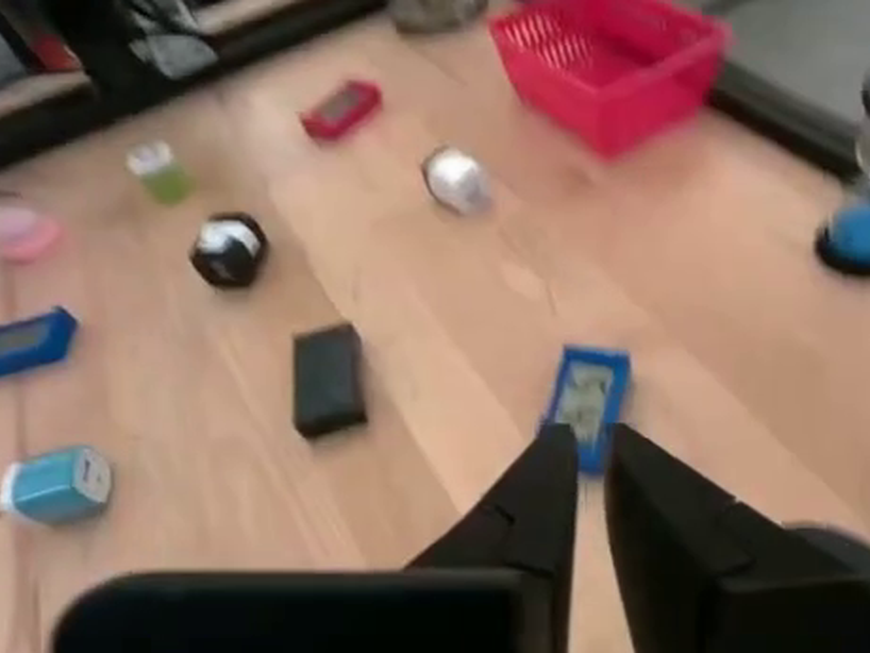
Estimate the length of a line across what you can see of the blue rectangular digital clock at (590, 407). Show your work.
True span ≈ 3.3 cm
Endpoints: (552, 396), (617, 416)
Span in pixels = √((617 − 552)² + (416 − 396)²) = 68 px
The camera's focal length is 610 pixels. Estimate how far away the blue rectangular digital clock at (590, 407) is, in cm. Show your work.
Depth = focal length × true span / span in pixels = 610 × 3.3 / 68 = 29.6 cm
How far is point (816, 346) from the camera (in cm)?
30.8
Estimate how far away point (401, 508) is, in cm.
28.7
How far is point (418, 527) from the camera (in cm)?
28.0
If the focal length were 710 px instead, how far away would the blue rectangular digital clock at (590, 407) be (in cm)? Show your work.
Depth = focal length × true span / span in pixels = 710 × 3.3 / 68 = 34.5 cm
